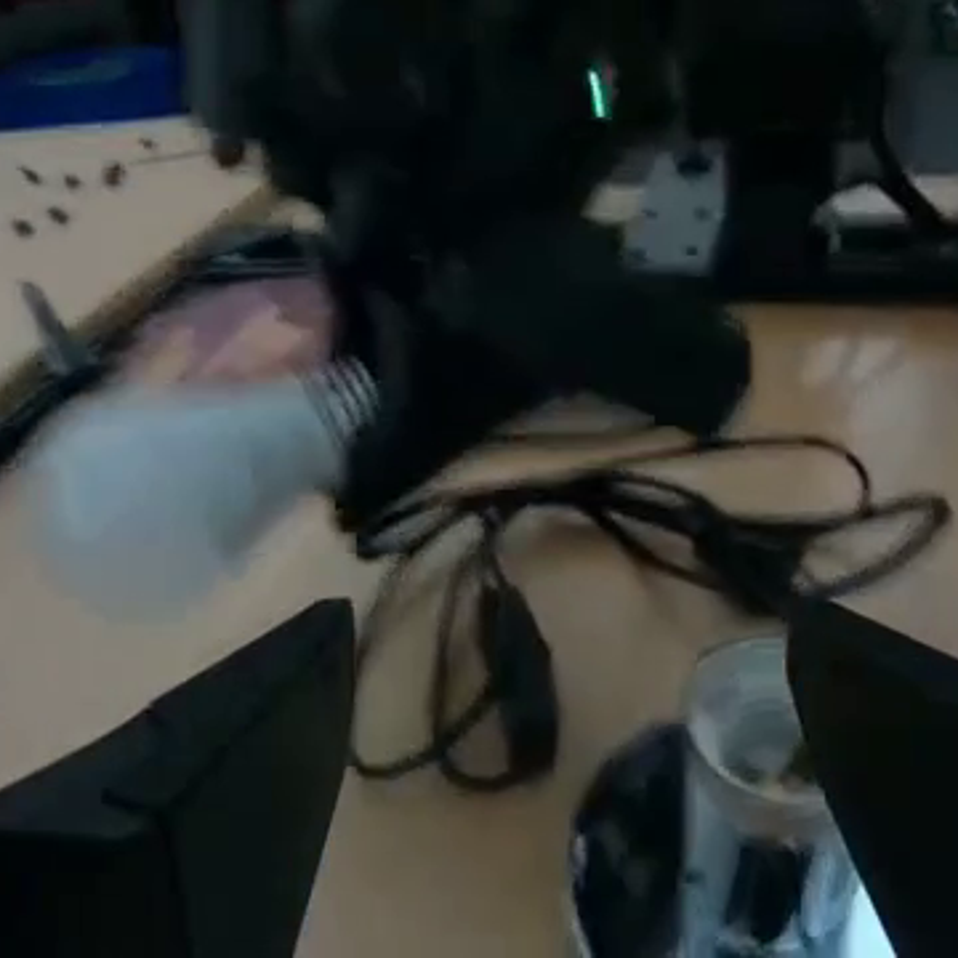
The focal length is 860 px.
Relative to the gripper, how far over to the left or right is the bulb at (x=174, y=467)? Answer in a sentence. It's 9.7cm to the left.
How far past the fingertips, in the pointing direction, is the bulb at (x=174, y=467)? Tell me briefly. About 12.6cm along the axis.
